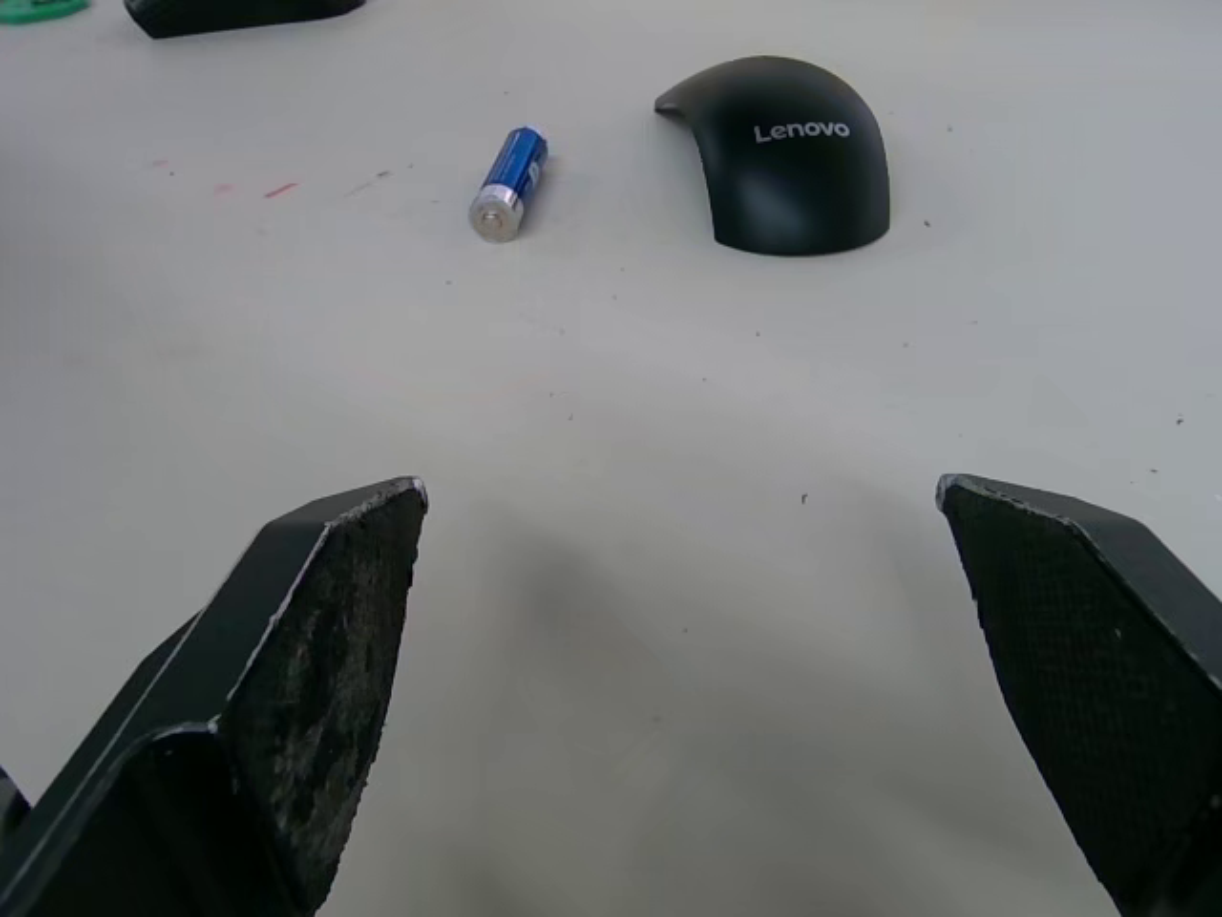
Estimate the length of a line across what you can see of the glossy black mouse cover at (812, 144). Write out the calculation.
Physical size ~ 5.2 cm
Endpoints: (709, 193), (874, 116)
Apparent size = sqrt((874 - 709)**2 + (193 - 116)**2) = 182 px
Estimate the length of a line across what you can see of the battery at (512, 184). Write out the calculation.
Physical size ~ 1.3 cm
Endpoints: (488, 175), (532, 193)
Apparent size = sqrt((532 - 488)**2 + (193 - 175)**2) = 48 px
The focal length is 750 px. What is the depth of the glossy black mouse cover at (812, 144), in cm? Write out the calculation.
Distance = focal length * physical size / apparent size = 750 * 5.2 / 182 = 21.4 cm
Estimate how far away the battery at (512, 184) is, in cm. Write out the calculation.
Distance = focal length * physical size / apparent size = 750 * 1.3 / 48 = 20.3 cm
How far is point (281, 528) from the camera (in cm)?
7.2
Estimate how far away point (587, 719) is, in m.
0.105
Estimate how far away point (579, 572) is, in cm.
12.2
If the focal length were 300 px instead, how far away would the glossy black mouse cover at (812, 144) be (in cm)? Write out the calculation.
Distance = focal length * physical size / apparent size = 300 * 5.2 / 182 = 8.6 cm
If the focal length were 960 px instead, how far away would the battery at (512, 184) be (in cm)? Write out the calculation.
Distance = focal length * physical size / apparent size = 960 * 1.3 / 48 = 26.0 cm
